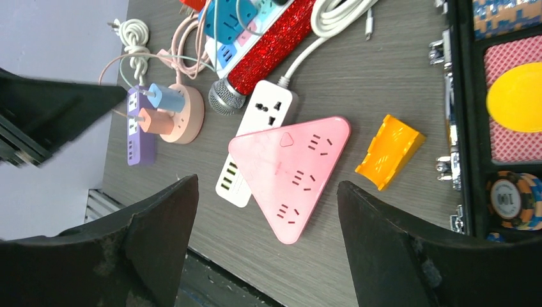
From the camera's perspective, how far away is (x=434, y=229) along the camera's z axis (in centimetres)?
8.2

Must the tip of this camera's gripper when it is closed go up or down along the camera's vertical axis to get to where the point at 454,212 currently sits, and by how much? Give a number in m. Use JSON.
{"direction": "down", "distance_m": 0.034}

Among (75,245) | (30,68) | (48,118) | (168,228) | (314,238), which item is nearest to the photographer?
(75,245)

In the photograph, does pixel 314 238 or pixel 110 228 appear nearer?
pixel 110 228

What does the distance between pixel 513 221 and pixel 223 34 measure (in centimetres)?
35.3

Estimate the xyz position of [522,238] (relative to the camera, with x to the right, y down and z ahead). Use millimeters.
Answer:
(175, 59, 192)

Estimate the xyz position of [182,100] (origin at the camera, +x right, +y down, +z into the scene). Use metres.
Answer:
(-0.145, -0.086, 0.443)

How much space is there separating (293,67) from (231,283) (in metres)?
0.309

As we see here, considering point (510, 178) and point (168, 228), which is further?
point (510, 178)

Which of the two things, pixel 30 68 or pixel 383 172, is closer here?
pixel 383 172

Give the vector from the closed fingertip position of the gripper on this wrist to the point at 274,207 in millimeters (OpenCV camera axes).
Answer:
(5, 42, 158)

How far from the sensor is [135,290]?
83 mm

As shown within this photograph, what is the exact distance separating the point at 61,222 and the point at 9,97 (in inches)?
25.03

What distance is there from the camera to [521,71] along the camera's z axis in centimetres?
19.6

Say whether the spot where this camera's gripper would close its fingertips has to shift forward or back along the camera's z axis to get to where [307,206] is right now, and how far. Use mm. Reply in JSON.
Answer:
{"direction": "forward", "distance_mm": 146}

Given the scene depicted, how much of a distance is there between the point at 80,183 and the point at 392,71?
0.781 m

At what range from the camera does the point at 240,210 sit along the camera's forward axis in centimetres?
39.6

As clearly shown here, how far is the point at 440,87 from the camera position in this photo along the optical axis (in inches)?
9.96

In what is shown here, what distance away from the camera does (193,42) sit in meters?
0.494

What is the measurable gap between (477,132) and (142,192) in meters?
0.565

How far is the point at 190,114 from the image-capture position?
437 mm

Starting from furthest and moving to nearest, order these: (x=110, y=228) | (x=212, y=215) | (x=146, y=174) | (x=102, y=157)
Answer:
(x=102, y=157)
(x=146, y=174)
(x=212, y=215)
(x=110, y=228)

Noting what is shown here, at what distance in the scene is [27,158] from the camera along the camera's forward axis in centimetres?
21.7

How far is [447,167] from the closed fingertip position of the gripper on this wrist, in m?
0.156

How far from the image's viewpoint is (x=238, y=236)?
1.296 feet

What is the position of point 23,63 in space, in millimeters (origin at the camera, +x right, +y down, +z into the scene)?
(-546, -199, 601)

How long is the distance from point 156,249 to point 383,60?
0.279 m
